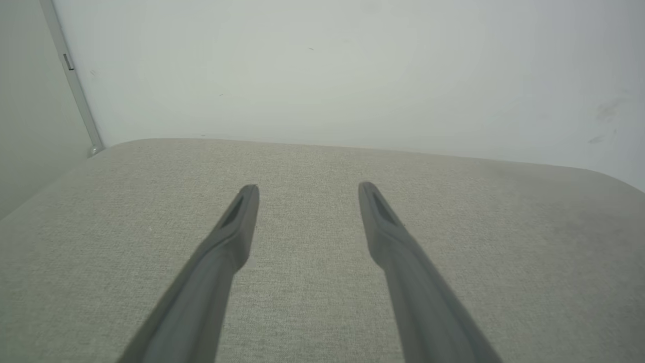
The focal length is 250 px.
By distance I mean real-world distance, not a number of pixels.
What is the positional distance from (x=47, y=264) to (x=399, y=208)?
37.9 cm

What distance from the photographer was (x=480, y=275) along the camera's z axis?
0.845 feet

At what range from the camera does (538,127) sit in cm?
67.7

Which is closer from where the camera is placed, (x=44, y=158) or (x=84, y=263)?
(x=84, y=263)

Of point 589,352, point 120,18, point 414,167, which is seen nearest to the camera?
point 589,352

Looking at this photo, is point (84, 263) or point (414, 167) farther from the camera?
point (414, 167)

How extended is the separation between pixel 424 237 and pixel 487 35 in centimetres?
53.8

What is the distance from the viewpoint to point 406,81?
60.1 centimetres

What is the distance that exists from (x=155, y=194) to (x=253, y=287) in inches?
7.69

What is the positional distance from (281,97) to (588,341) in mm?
634

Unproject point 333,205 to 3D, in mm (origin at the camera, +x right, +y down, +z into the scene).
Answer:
(15, 30, 329)

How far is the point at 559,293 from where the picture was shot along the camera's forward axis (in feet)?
0.814

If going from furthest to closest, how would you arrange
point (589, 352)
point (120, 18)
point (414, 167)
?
point (120, 18), point (414, 167), point (589, 352)

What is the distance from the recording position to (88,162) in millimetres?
396

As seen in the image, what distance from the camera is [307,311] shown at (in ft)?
0.697

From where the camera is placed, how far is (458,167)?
461 mm

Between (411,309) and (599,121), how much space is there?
99.6 centimetres

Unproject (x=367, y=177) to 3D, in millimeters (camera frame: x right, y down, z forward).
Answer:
(70, -7, 393)

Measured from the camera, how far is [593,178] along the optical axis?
1.630 feet

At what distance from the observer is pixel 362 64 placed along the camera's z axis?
0.579 metres

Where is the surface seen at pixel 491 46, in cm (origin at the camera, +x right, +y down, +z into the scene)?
(39.3, -31.5, 56.3)

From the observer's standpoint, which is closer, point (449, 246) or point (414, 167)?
point (449, 246)

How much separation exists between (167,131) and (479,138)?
0.851m
